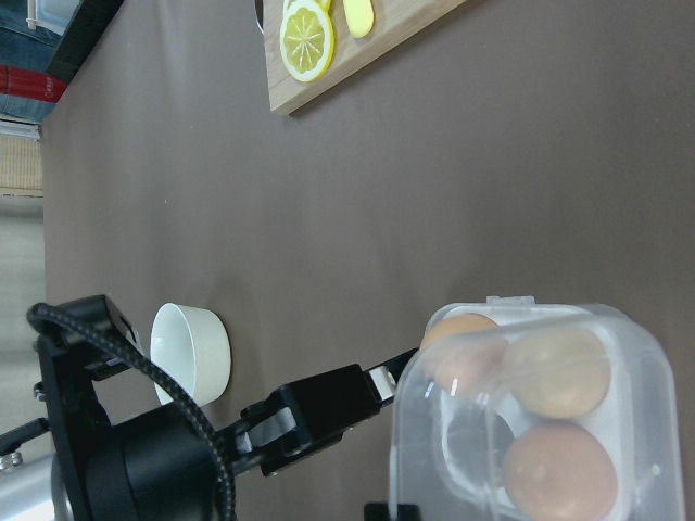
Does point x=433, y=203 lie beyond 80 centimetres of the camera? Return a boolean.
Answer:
False
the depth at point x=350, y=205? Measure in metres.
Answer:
0.380 metres.
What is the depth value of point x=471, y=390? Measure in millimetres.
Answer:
Roughly 212 millimetres.
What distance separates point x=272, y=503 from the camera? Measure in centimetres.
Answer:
I'd say 46.8 centimetres.
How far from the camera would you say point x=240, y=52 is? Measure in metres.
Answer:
0.502 metres from the camera.
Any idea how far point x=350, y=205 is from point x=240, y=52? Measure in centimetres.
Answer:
I get 23.3 centimetres.
